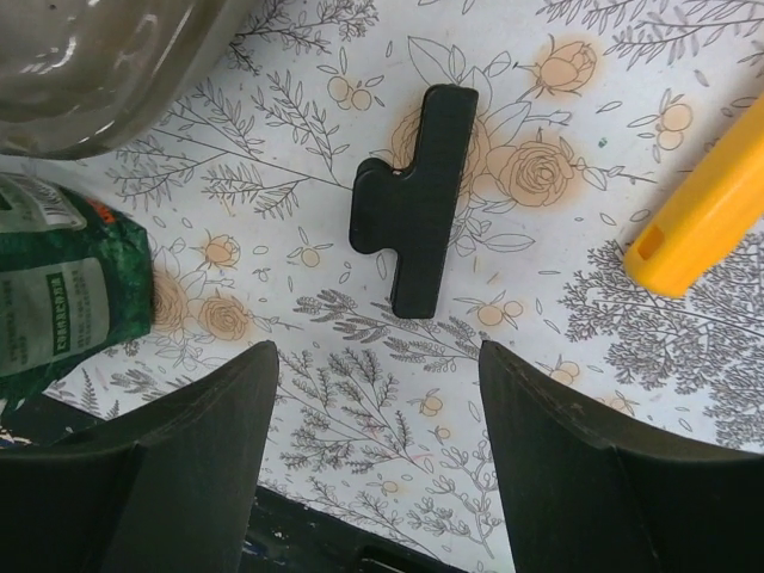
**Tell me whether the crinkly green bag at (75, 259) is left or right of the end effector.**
Should be left.

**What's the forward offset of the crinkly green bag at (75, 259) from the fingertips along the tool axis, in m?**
The crinkly green bag at (75, 259) is 0.058 metres ahead.

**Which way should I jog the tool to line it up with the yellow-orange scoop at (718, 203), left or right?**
Looks like right.

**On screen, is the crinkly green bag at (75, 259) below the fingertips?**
No.

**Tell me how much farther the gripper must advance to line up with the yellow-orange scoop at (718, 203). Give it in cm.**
Still 4.2 centimetres.

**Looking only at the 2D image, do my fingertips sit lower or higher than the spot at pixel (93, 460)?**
The fingertips are higher in the 2D image.

